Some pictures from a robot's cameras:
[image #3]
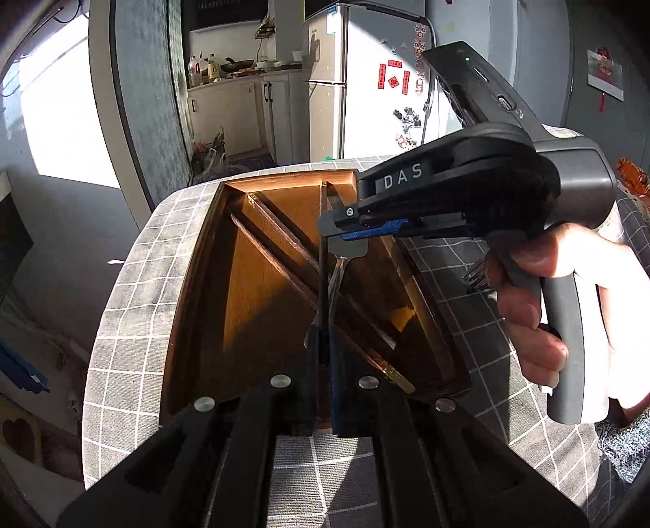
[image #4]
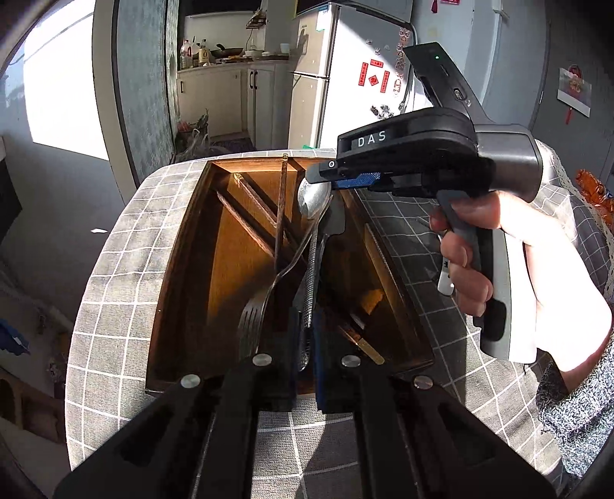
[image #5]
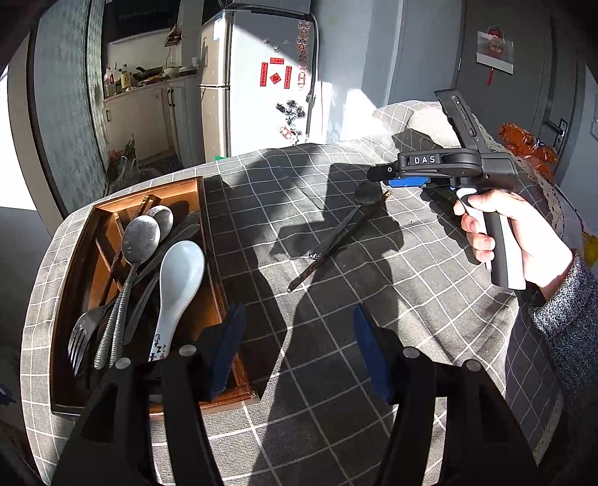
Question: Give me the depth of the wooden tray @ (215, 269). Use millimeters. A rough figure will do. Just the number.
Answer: 177

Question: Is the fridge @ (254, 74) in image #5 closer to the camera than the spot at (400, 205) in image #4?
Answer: No.

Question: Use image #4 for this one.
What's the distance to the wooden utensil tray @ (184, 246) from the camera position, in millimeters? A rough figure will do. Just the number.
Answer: 178

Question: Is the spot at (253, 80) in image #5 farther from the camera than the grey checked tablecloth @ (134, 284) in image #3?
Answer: Yes.

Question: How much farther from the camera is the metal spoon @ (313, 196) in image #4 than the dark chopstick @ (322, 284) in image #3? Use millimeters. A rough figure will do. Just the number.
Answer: 41

